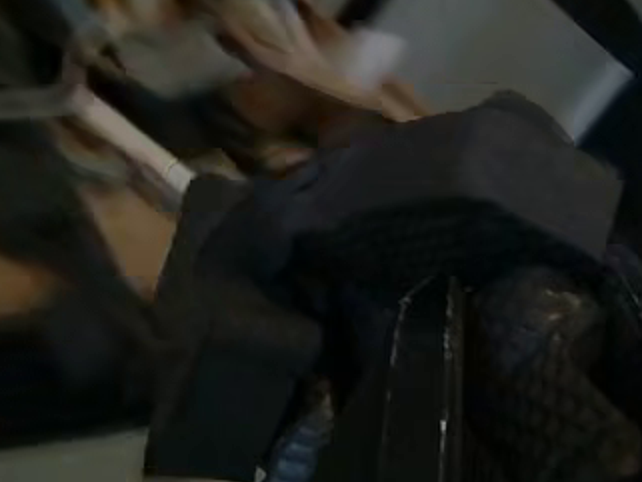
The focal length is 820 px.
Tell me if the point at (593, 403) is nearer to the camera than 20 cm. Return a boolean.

True

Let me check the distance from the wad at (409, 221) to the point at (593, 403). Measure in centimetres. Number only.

3.5

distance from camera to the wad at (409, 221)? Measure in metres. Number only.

0.106

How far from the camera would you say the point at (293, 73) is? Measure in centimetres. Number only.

53.6

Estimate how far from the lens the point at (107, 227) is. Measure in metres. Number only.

0.389

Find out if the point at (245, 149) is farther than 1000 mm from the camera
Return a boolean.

False

